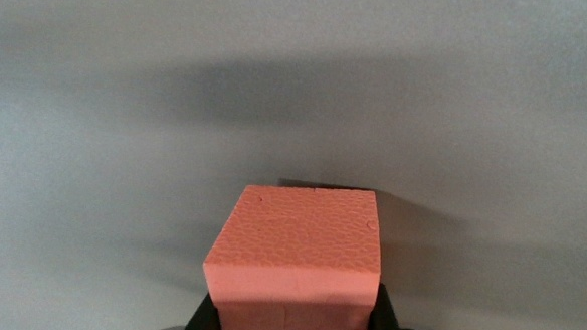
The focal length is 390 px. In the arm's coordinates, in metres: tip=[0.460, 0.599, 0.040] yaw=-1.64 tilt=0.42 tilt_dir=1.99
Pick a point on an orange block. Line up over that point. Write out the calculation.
Orange block: at (297, 240)
Where the gripper would land: (298, 303)
Error right in the picture ~ 0.006 m
Error up in the picture ~ 0.039 m
Picture right, in the arm's axes = (cos(yaw), sin(yaw)) = (cos(-1.64), sin(-1.64)) = (-0.069, -0.998)
Picture up, in the arm's axes = (-sin(yaw), cos(yaw)) = (0.998, -0.069)
Move = error right * picture right + error up * picture up = 0.006 * (-0.069, -0.998) + 0.039 * (0.998, -0.069) = (0.039, -0.009) m
Goal = tip + move = (0.460, 0.599) + (0.039, -0.009) = (0.499, 0.590) m
Distance to move = sqrt(0.039**2 + (-0.009)**2) = 0.040 m
Lined up to begin with (within 0.02 m)? 0.040 >= 0.02, so no
